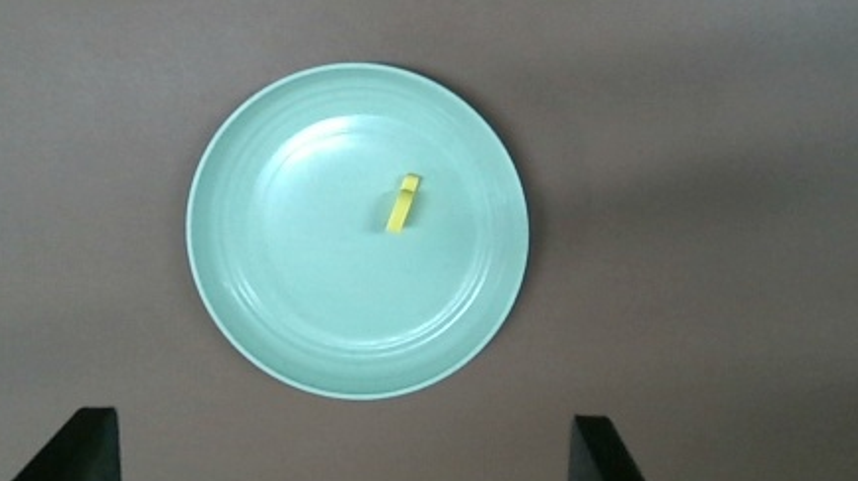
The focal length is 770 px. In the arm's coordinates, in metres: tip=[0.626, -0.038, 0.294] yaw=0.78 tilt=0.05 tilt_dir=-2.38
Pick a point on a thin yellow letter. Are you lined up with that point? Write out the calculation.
Thin yellow letter: pixel (405, 202)
Spot straight below the gripper: (403, 227)
Offset right in the picture ≈ 0.001 m
Offset up in the picture ≈ 0.015 m
Picture right, in the arm's axes = (cos(yaw), sin(yaw)) = (cos(0.78), sin(0.78)) = (0.711, 0.703)
Picture up, in the arm's axes = (-sin(yaw), cos(yaw)) = (-0.703, 0.711)
Move = offset right × picture right + offset up × picture up = 0.001 × (0.711, 0.703) + 0.015 × (-0.703, 0.711) = (-0.010, 0.011) m
Goal = tip + move = (0.626, -0.038) + (-0.010, 0.011) = (0.616, -0.027) m
Distance to move = √((-0.010)² + 0.011²) = 0.015 m
Lined up (within 0.02 m)? 0.015 < 0.02, so yes
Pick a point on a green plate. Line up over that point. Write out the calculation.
Green plate: pixel (292, 274)
Spot straight below the gripper: (403, 227)
Offset right in the picture ≈ -0.070 m
Offset up in the picture ≈ -0.031 m
Picture right, in the arm's axes = (cos(yaw), sin(yaw)) = (cos(0.78), sin(0.78)) = (0.711, 0.703)
Picture up, in the arm's axes = (-sin(yaw), cos(yaw)) = (-0.703, 0.711)
Move = offset right × picture right + offset up × picture up = -0.070 × (0.711, 0.703) + (-0.031) × (-0.703, 0.711) = (-0.028, -0.071) m
Goal = tip + move = (0.626, -0.038) + (-0.028, -0.071) = (0.598, -0.109) m
Distance to move = √((-0.028)² + (-0.071)²) = 0.076 m
Lined up before the move (within 0.02 m)? 0.076 ≥ 0.02, so no
